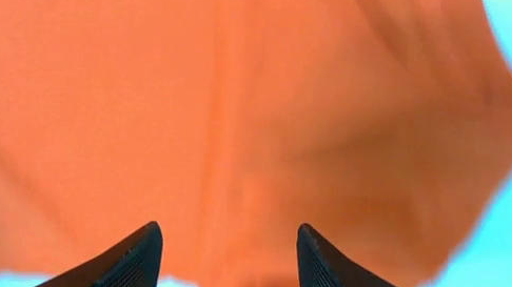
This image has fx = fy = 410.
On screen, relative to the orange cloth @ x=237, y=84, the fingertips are lower.
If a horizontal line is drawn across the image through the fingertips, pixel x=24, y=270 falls below it.
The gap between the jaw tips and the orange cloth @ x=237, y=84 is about 11.0 cm.
